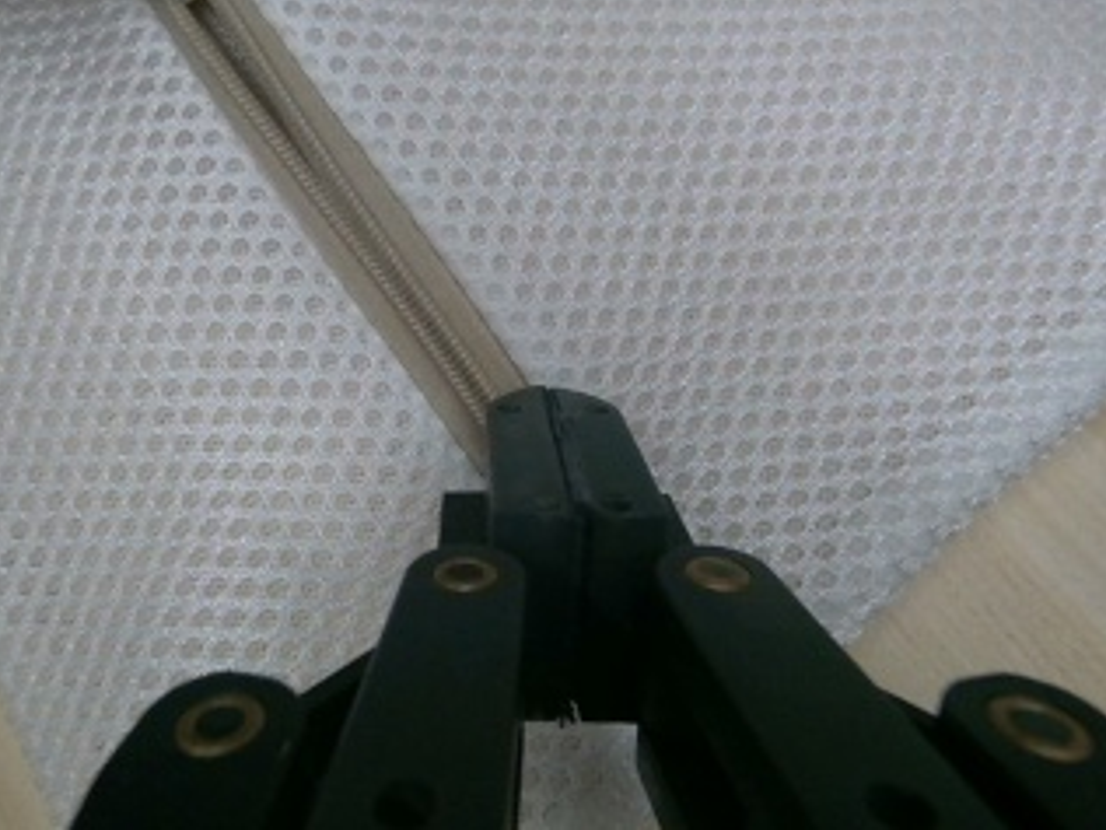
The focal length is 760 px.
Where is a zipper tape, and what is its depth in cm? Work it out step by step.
Pixel: (337, 183)
Endpoints: (306, 233), (384, 179)
Size in pixels = sqrt((384 - 306)**2 + (233 - 179)**2) = 95 px
Physical size ~ 1.3 cm
Depth = focal length * physical size / size in pixels = 760 * 1.3 / 95 = 10.4 cm
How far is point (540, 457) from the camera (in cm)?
8.0
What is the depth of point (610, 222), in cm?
11.8
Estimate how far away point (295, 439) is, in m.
0.10
